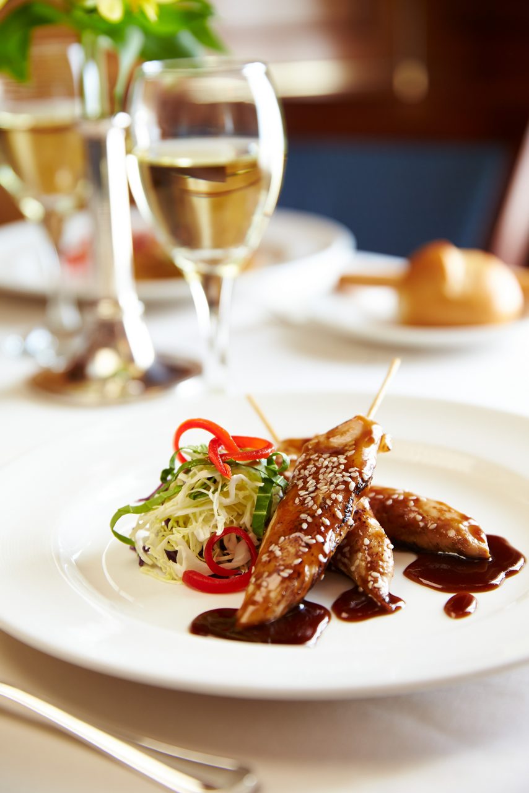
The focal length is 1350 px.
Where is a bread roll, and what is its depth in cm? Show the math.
Location: (457, 288)
Endpoints: (399, 283), (522, 292)
Apparent span = sqrt((522 - 399)^2 + (292 - 283)^2) = 123 px
Real span ≈ 7.5 cm
Distance from the camera = focal length * real span / apparent span = 1350 * 7.5 / 123 = 82.3 cm
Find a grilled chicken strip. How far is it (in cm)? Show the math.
Location: (310, 518)
Endpoints: (248, 626), (364, 417)
Apparent span = sqrt((364 - 248)^2 + (626 - 417)^2) = 239 px
Real span ≈ 9.8 cm
Distance from the camera = focal length * real span / apparent span = 1350 * 9.8 / 239 = 55.4 cm
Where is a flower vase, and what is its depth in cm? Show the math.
Location: (113, 267)
Endpoints: (96, 39), (119, 401)
Apparent span = sqrt((119 - 96)^2 + (401 - 39)^2) = 363 px
Real span ≈ 20.8 cm
Distance from the camera = focal length * real span / apparent span = 1350 * 20.8 / 363 = 77.4 cm
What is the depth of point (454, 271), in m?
0.835
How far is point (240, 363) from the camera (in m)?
0.827
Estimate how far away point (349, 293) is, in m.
0.900
